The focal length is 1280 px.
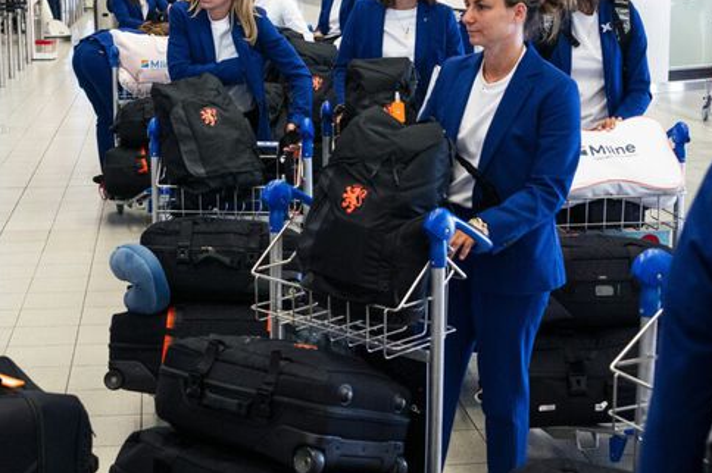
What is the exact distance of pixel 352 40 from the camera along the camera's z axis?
649 cm

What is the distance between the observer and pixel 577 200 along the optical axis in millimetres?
4702

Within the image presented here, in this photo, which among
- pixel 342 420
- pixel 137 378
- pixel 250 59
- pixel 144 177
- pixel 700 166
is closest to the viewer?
pixel 342 420

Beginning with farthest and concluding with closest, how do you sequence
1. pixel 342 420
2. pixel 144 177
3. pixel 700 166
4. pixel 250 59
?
pixel 700 166, pixel 144 177, pixel 250 59, pixel 342 420

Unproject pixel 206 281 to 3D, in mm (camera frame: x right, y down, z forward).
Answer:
(-589, 176, 4997)

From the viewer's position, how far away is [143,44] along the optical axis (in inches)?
317

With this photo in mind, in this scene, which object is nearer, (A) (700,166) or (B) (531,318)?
(B) (531,318)

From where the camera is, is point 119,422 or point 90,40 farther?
point 90,40

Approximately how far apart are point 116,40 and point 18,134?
4.90 meters

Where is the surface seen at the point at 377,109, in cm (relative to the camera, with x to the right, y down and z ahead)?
(6, -35, 351)

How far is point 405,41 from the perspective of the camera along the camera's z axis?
6.42 metres

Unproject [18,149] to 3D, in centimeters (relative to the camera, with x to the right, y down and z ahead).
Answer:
(-315, -81, 1168)

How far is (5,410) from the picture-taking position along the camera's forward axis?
8.81 ft

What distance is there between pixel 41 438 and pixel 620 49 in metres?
3.52

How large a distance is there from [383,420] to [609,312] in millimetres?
1698

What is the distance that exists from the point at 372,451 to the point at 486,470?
1303mm

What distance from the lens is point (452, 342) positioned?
3.68 metres

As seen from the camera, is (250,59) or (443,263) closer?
(443,263)

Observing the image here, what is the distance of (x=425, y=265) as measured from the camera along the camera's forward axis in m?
3.28

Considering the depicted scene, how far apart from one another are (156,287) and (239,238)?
0.45 metres

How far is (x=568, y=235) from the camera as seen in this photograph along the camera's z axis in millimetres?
4878

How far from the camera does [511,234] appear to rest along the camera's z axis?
3.38 metres

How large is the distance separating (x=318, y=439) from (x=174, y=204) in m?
3.23
